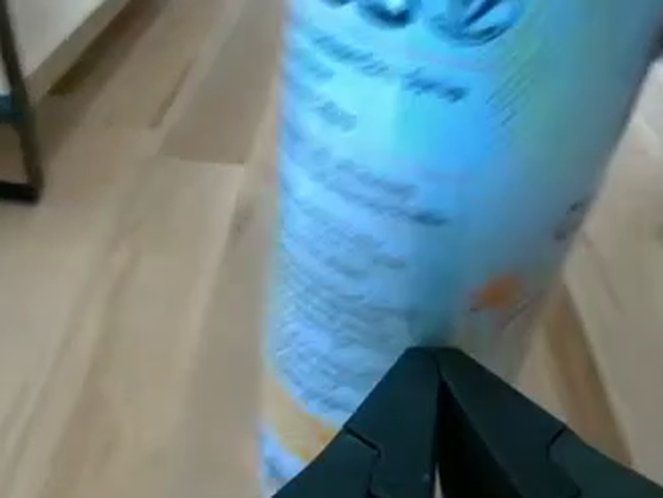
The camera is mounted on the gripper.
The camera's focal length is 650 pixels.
> Which of these two is further from the camera: the spot at (547, 249), the spot at (383, 406)?
The spot at (547, 249)
> Which of these two is further from the camera: the spot at (144, 440), the spot at (307, 93)?
The spot at (144, 440)
> Which of these two is further from the camera: the spot at (389, 404), the spot at (49, 83)?
The spot at (49, 83)
> From this vantage point, how far off is the spot at (208, 202)? Round it.
27 cm
> If you stretched a string from the spot at (547, 249) straight to the spot at (208, 202), how long would it be? Round it.
19 cm
